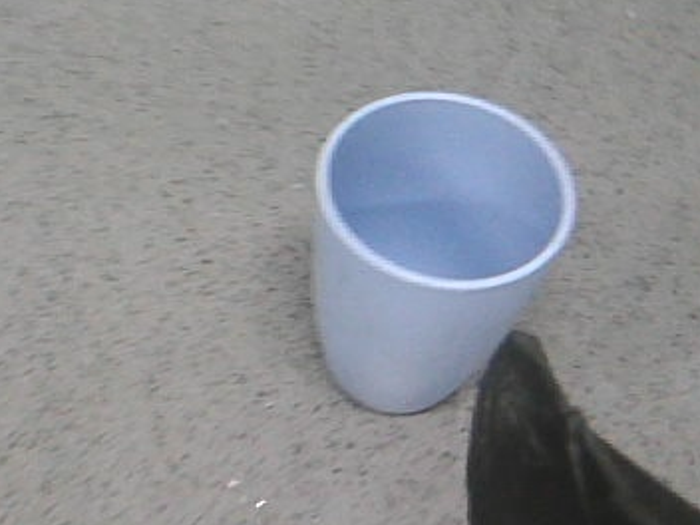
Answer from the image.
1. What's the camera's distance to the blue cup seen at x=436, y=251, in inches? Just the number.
14.4
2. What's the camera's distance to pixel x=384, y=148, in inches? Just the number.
13.1
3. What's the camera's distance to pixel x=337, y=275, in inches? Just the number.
12.0
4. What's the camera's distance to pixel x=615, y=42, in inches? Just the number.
20.1
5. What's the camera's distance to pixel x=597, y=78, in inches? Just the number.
19.5
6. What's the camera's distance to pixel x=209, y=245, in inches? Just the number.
16.2
